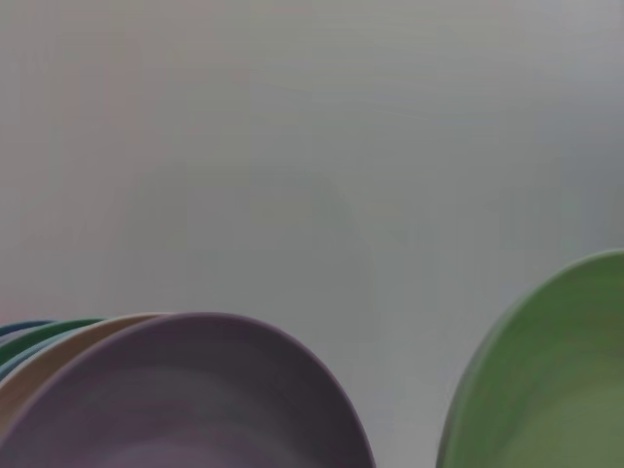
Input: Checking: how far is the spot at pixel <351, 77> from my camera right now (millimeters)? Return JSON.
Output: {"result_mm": 532}
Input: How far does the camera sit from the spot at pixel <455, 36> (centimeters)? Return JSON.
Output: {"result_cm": 57}
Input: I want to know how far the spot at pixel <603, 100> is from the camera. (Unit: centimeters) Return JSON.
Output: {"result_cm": 63}
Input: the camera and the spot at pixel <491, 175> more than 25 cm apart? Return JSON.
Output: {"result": true}
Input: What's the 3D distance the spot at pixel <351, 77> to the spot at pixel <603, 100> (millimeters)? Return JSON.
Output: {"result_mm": 290}
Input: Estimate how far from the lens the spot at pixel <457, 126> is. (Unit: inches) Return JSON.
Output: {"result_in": 22}
